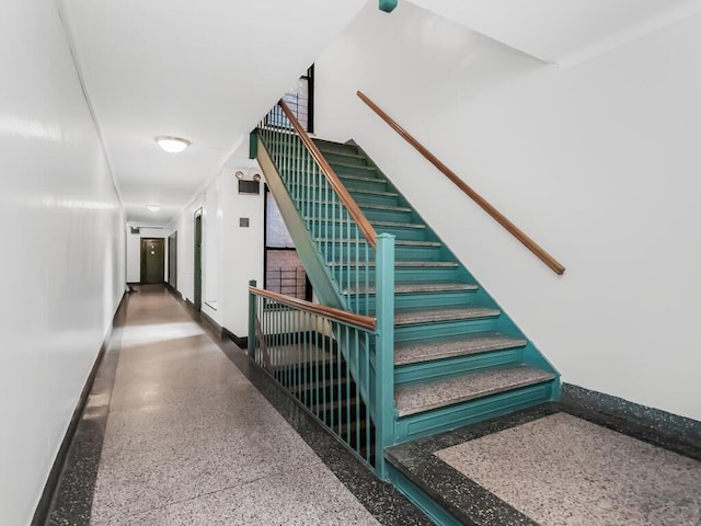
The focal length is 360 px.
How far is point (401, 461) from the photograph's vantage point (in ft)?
5.72

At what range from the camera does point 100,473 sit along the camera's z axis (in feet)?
6.10

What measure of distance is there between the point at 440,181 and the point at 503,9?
1.65m

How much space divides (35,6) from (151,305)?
7958mm

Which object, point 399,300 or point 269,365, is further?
point 269,365

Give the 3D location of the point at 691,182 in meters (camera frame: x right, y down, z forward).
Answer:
(1.81, -0.43, 1.91)

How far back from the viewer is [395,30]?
408cm

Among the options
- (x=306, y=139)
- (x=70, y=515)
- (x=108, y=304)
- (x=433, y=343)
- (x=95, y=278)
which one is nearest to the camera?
(x=70, y=515)

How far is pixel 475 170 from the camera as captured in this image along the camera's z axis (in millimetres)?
3127

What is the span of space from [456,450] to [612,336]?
125 centimetres

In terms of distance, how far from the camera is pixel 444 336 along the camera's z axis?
273 cm

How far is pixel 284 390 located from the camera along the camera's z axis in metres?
3.05

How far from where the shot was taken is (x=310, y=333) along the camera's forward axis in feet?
8.58

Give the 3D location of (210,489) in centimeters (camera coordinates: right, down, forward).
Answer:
(-67, 109, 174)

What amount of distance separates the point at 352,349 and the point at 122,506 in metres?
1.36

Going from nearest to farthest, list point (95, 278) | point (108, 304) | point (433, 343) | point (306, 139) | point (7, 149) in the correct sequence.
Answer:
point (7, 149), point (433, 343), point (306, 139), point (95, 278), point (108, 304)

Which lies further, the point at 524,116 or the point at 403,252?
the point at 403,252

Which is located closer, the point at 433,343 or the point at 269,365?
the point at 433,343

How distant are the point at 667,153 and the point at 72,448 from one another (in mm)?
3757

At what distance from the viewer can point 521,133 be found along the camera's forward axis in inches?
108

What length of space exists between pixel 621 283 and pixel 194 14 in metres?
2.97

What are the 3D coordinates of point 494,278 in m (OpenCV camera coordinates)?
(1.21, 0.13, 3.01)

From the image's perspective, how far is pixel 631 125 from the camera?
7.00 feet
